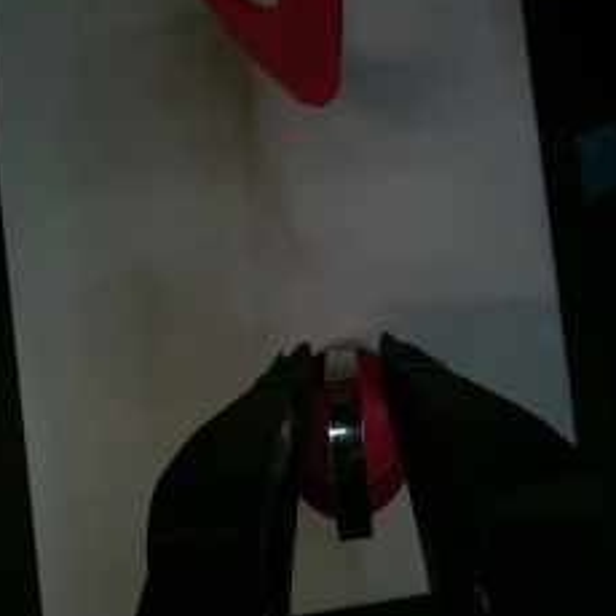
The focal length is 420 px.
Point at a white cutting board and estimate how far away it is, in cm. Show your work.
Location: (175, 220)
Endpoints: (15, 312), (551, 258)
Size in pixels = √((551 − 15)² + (312 − 258)²) = 539 px
Actual size ≈ 23.7 cm
Distance = focal length × actual size ÷ size in pixels = 420 × 23.7 ÷ 539 = 18.5 cm
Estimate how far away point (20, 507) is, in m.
0.19
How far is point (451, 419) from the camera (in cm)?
9.0
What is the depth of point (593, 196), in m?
0.18
